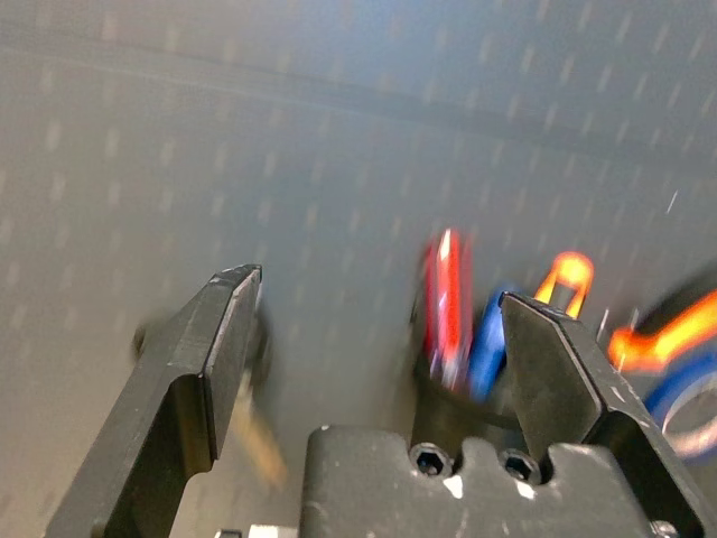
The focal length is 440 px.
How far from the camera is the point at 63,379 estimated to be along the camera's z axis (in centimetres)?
25.0

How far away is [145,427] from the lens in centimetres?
6.6

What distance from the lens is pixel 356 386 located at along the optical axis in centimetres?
28.9

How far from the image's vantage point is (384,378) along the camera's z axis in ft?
0.951

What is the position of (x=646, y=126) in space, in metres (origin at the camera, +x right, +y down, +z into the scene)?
(0.167, -0.083, 0.251)

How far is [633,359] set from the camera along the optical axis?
0.300 metres

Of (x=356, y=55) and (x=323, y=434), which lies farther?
(x=356, y=55)

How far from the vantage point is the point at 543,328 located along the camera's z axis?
103mm

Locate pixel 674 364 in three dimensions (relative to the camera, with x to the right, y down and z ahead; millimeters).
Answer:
(243, 71, 333)

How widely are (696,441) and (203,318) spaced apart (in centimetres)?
40.4

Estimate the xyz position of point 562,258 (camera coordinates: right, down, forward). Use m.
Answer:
(0.129, -0.008, 0.275)

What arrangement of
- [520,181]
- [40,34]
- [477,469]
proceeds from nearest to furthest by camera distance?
[477,469], [40,34], [520,181]

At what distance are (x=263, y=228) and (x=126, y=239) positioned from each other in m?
0.069

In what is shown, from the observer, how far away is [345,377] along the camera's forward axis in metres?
0.284

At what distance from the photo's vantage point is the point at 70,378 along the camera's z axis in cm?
25.1

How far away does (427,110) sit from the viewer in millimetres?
226

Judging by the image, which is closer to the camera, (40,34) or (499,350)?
(40,34)

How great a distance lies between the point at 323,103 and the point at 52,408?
232mm

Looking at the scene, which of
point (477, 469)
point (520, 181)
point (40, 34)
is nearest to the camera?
point (477, 469)

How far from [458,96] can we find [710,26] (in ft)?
0.471

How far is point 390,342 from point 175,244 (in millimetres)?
139

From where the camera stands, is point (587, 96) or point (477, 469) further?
point (587, 96)

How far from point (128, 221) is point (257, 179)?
67 millimetres
